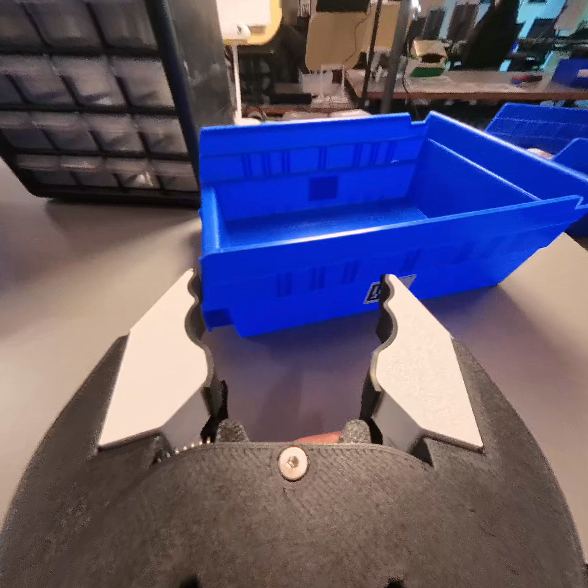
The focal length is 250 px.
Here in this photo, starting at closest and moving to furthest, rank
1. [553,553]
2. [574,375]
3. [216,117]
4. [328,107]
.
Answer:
[553,553]
[574,375]
[216,117]
[328,107]

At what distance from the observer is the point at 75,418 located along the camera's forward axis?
0.061 meters

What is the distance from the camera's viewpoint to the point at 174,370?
0.241 ft

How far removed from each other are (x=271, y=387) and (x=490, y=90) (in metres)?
2.126

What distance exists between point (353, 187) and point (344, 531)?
0.352 m

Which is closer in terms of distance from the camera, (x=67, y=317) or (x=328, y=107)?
(x=67, y=317)

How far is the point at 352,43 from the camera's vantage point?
1.370 m

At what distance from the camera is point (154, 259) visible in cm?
27.6

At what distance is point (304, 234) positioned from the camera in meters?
0.301

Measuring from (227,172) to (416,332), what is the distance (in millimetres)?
275

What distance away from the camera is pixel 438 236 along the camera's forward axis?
6.48 inches

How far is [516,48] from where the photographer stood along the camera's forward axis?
11.970 ft

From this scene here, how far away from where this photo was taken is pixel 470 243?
0.180 metres

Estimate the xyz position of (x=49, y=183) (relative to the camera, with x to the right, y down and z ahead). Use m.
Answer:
(-0.336, -0.152, 0.339)

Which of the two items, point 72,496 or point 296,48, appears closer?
point 72,496

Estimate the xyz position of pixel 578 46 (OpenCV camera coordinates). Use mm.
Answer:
(4175, -3631, 3618)

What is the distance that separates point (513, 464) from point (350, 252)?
12.0 centimetres

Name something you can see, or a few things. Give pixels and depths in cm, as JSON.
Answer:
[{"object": "cabinet", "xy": [89, 105], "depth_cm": 27.1}]
